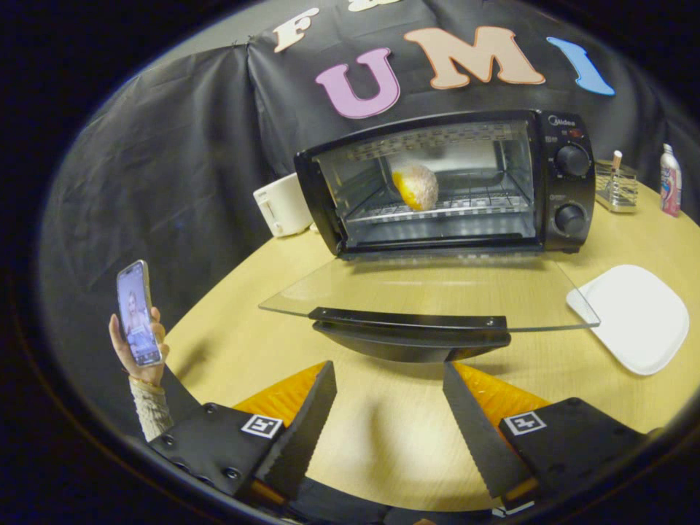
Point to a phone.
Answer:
(138, 313)

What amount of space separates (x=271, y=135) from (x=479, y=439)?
1.12 metres

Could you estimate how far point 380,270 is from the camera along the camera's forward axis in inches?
13.34

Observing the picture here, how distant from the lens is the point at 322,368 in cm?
13.1

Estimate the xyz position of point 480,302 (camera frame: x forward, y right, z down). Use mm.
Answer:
(217, 133, 48)

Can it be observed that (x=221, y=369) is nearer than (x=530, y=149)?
No

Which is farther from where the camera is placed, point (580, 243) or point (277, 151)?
point (277, 151)

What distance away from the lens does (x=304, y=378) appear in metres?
0.12

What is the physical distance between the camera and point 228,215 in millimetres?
806

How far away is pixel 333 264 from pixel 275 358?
207 mm

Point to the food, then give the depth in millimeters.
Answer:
(416,187), 258 millimeters

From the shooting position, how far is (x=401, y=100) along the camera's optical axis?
0.57m

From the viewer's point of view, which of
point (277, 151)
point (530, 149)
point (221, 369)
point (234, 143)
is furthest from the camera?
point (277, 151)

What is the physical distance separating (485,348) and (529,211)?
0.21 m

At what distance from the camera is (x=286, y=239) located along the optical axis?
653 mm

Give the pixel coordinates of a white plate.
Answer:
[634, 317]

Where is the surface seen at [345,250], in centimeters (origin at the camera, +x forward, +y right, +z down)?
(34.1, -0.7, -2.0)

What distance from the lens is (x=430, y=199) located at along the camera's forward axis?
26.1cm

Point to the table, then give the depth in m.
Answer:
[389,430], 0.136 m

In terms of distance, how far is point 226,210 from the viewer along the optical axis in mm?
795

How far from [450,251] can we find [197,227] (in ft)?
2.71
